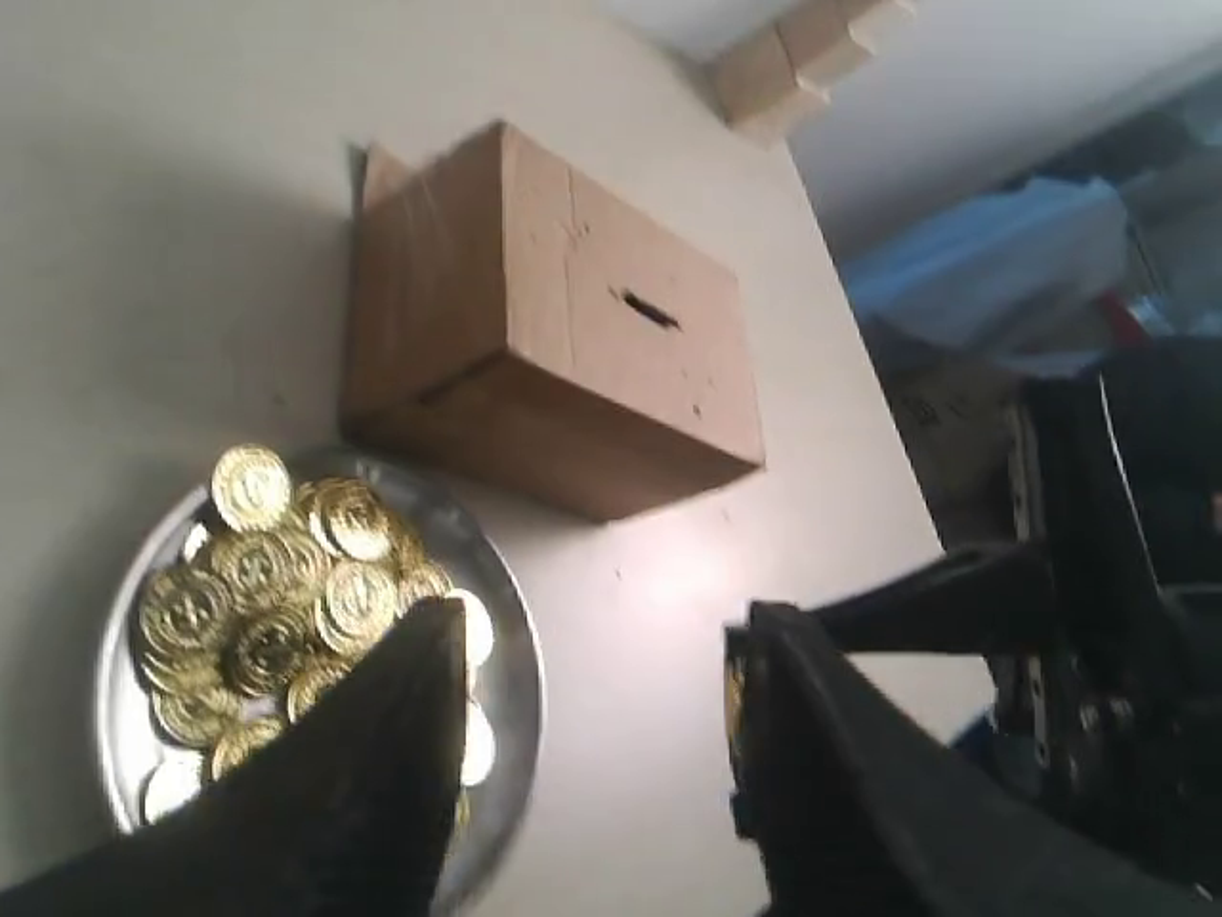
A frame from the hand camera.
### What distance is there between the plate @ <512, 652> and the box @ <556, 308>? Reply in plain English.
As the crow flies, the plate @ <512, 652> to the box @ <556, 308> is 16.3 cm.

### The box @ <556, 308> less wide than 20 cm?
Yep.

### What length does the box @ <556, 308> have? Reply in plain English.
A ruler laid along the box @ <556, 308> would read about 22.2 cm.

